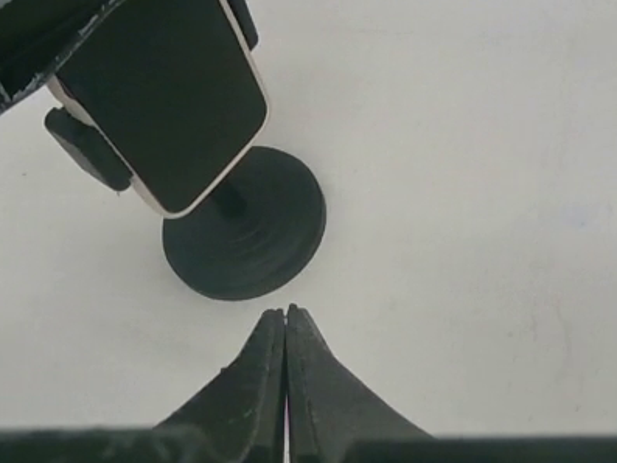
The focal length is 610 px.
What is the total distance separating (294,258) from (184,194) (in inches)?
4.76

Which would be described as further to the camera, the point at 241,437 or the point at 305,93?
the point at 305,93

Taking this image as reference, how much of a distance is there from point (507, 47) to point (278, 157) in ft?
0.59

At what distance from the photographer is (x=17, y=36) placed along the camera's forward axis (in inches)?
6.50

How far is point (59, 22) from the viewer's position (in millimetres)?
175

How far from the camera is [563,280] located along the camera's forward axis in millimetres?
336

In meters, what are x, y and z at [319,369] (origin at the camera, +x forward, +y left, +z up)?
(0.104, -0.002, -0.024)

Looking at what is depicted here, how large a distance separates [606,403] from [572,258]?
0.08 meters

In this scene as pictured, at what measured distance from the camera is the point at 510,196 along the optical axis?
37.0 centimetres

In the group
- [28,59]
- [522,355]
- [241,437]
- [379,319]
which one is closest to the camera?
[241,437]

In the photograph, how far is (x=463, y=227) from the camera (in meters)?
0.37

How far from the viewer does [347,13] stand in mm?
491

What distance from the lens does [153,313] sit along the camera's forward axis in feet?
1.28

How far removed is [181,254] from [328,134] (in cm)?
13.4

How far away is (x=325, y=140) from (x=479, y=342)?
17.8cm

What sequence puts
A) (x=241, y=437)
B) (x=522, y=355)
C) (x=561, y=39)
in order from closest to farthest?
(x=241, y=437) → (x=522, y=355) → (x=561, y=39)

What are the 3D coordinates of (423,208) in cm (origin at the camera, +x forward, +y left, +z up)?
(38.1, -7.1, 1.4)

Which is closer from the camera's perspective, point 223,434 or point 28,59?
point 223,434

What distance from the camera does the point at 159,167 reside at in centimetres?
24.9

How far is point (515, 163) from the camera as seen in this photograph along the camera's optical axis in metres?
0.38

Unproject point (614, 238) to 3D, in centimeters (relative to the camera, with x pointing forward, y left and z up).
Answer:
(34.0, -17.0, -0.4)

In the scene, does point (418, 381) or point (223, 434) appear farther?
point (418, 381)

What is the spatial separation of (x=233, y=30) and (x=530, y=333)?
216mm
